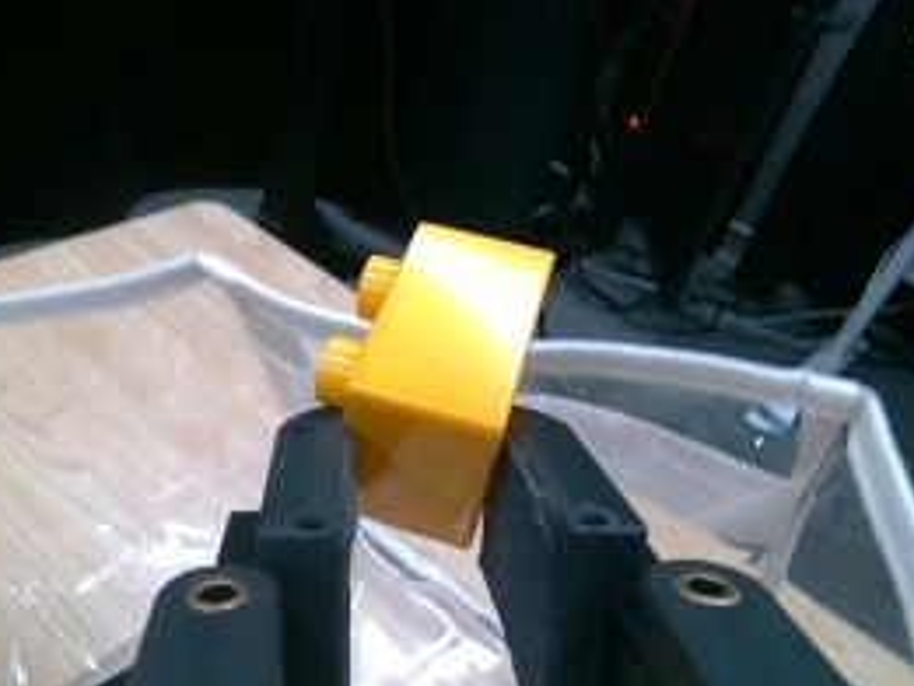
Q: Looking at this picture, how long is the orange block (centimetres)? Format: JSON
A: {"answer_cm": 5.0}
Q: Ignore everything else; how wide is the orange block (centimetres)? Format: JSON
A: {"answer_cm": 2.8}
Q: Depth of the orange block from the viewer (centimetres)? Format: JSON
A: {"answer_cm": 10.5}
